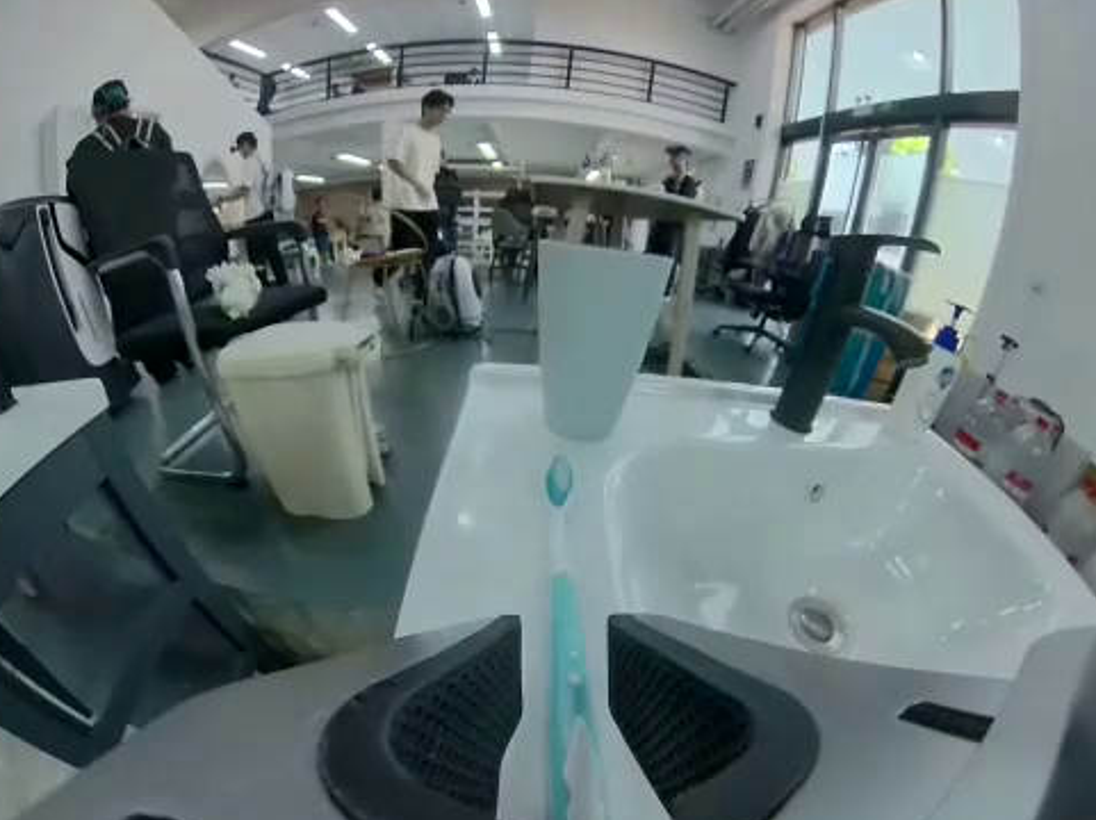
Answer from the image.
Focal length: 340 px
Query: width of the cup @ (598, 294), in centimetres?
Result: approximately 6.3 centimetres
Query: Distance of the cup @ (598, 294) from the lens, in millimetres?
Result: approximately 173 millimetres
